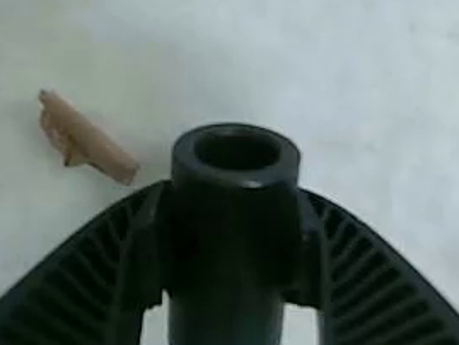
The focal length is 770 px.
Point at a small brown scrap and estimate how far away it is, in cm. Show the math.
Pixel: (87, 139)
Edge pixels: (39, 111), (128, 183)
Size in the image = sqrt((128 - 39)^2 + (183 - 111)^2) = 114 px
True size: about 2.1 cm
Depth = focal length * true size / size in the image = 770 * 2.1 / 114 = 14.2 cm
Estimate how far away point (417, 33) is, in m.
0.137
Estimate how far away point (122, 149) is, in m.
0.142
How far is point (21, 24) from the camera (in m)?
0.135
